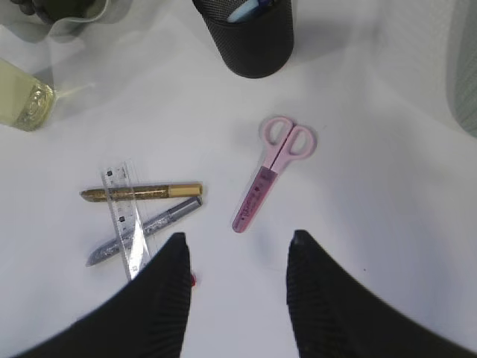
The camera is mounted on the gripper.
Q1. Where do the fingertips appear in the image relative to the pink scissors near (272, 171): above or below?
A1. below

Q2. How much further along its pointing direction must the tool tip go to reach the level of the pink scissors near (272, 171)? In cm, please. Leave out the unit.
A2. 22.2

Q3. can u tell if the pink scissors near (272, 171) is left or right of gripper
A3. right

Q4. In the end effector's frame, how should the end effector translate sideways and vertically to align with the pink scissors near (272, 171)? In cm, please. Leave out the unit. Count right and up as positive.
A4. [3.9, -8.1]

